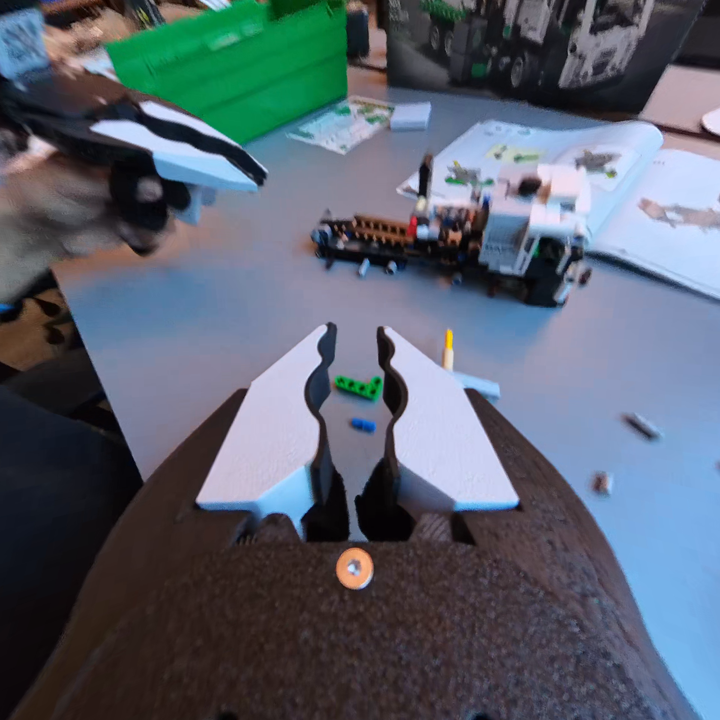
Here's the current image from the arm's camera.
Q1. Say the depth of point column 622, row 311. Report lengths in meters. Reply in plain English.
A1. It's 0.217m away.

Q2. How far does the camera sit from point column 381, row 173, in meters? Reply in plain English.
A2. It's roughly 0.353m from the lens.

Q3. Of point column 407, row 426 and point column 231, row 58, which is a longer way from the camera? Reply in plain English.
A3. I'd go with point column 231, row 58.

